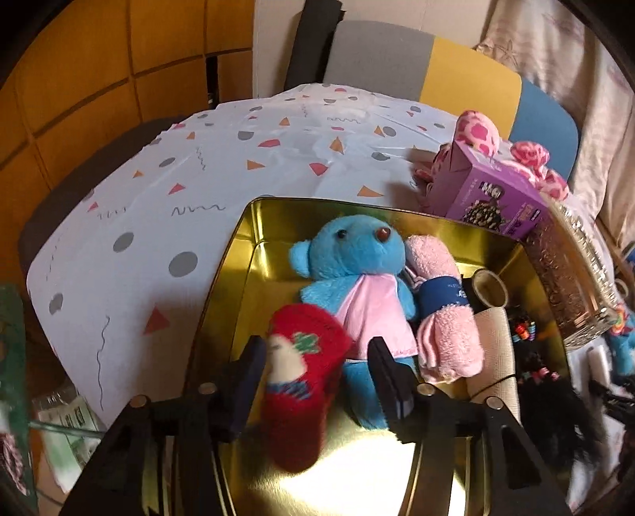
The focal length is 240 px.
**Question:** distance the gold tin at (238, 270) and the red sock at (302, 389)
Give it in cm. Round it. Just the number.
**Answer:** 10

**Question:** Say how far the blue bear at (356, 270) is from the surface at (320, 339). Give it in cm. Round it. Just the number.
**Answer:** 5

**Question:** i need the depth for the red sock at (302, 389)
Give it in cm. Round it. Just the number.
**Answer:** 11

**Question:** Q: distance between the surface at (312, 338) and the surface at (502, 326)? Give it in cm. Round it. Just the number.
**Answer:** 15

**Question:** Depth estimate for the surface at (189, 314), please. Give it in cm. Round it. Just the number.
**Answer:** 18

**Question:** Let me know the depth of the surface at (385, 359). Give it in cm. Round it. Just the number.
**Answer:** 9

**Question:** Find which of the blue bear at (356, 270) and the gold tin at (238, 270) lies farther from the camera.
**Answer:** gold tin

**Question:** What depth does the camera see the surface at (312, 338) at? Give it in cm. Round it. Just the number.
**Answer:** 13

